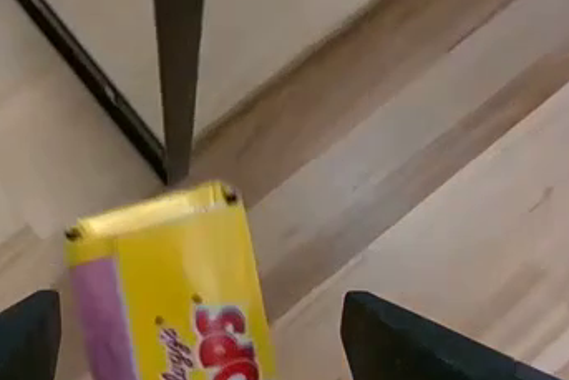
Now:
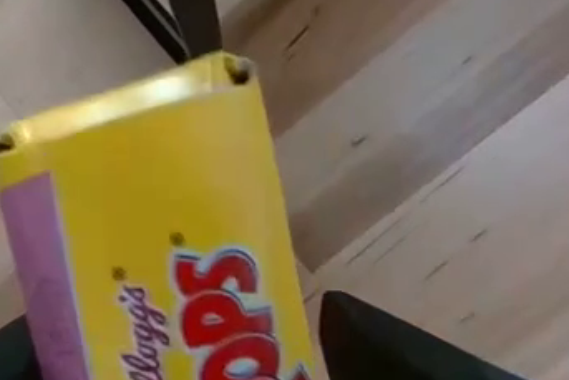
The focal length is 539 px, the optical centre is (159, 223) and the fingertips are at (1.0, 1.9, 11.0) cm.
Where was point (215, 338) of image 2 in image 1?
[221, 362]
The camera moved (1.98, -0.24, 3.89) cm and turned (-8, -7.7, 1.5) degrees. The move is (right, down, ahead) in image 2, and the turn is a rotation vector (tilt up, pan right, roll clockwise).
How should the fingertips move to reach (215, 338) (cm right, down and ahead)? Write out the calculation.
In image 1: (221, 362)
Lens distortion: small
With the camera's turn undone = (221, 362) rotated by (8, 7.7, -1.5) degrees = (296, 284)
Disparity in x = 296 - 215 = 81 px
Pixels from centre = 296 - 159 = 137 px
Depth = (focal length · move right - pixels from centre · move ahead) / disparity = (539 · 1.98 - 137 · 3.89) / 81 = (1067.22 - 532.93) / 81 = 534.29 / 81 = 6.6 cm
Right of the camera = (x - centre x) · depth / focal length = (215 - 159) · 6.6 / 539 = 0.7 cm
Down from the camera = (y - centre y) · depth / focal length = (338 - 223) · 6.6 / 539 = 1.4 cm
From the fingertips = (right, down, depth) - fingertips = (0.7, 1.4, 6.6) - (1.0, 1.9, 11.0) = (-0.3, -0.5, -4.4) cm
Between the fingers? no
